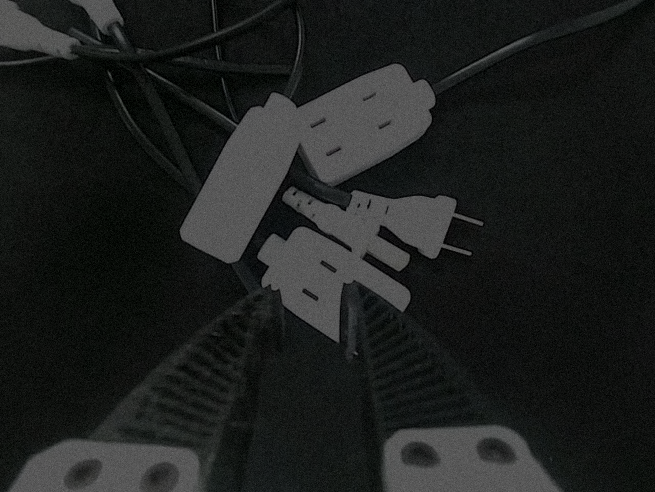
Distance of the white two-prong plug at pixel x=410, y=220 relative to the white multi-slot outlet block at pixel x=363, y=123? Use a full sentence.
A string stretched from the white multi-slot outlet block at pixel x=363, y=123 to the white two-prong plug at pixel x=410, y=220 would measure 3.9 centimeters.

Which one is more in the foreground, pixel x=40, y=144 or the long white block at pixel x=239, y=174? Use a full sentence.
Of the long white block at pixel x=239, y=174 and pixel x=40, y=144, the one nearer the lens is the long white block at pixel x=239, y=174.

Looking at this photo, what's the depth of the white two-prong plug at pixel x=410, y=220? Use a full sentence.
The distance from the camera to the white two-prong plug at pixel x=410, y=220 is 17.1 centimeters.

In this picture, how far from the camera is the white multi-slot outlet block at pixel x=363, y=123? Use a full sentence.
From where the picture was taken, the white multi-slot outlet block at pixel x=363, y=123 is about 17.0 centimeters away.

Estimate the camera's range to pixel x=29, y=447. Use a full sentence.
The distance from the camera to pixel x=29, y=447 is 17.3 centimeters.

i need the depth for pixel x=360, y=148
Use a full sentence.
Pixel x=360, y=148 appears at a camera distance of 17.0 centimeters.

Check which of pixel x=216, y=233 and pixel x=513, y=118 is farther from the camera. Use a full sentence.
In this photo, of pixel x=216, y=233 and pixel x=513, y=118, the more distant one is pixel x=513, y=118.

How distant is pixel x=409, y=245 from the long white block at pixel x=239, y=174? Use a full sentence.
The direct distance between the long white block at pixel x=239, y=174 and pixel x=409, y=245 works out to 7.5 centimeters.

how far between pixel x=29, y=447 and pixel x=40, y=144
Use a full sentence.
The direct distance between pixel x=29, y=447 and pixel x=40, y=144 works out to 11.5 centimeters.

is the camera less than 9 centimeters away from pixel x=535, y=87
No.

